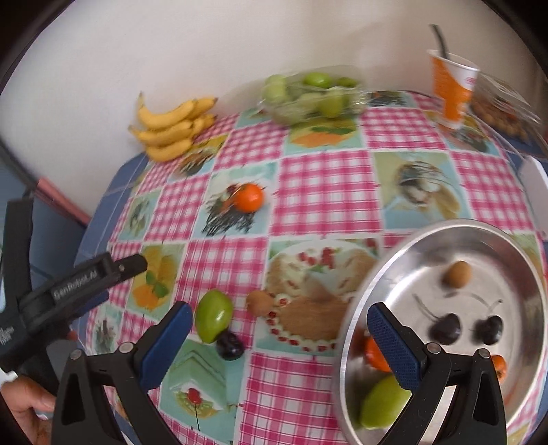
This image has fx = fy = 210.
1. Looking at this photo, what's the depth of pixel 400,300? Measure in centimetres.
15.9 cm
2. Could you check if the brown longan at 457,274 is closer to the camera than 30 cm? Reply YES or NO.
YES
3. Which is nearer to the camera, would you say: pixel 104,203 or pixel 250,413?
pixel 250,413
